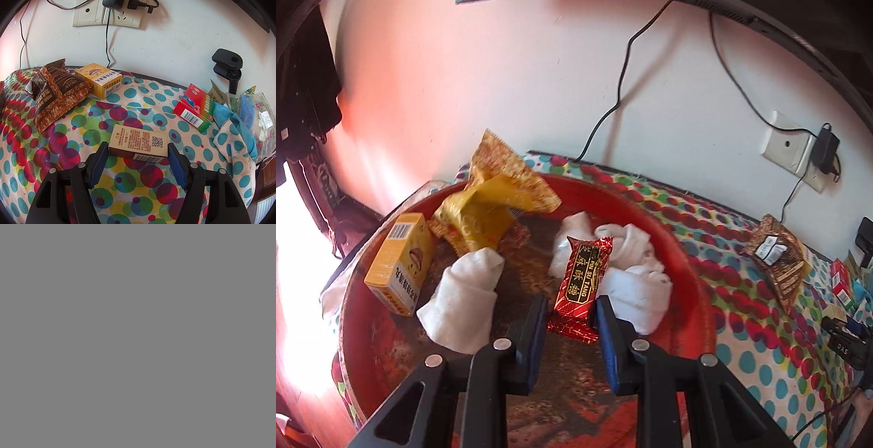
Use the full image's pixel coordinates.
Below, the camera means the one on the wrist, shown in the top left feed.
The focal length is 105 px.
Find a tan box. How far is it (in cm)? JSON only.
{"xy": [138, 142], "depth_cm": 11.4}
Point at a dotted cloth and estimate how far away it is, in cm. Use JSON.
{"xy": [60, 146], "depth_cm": 11.5}
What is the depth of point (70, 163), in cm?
10.6
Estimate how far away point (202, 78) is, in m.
0.273
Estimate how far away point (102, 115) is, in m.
0.164
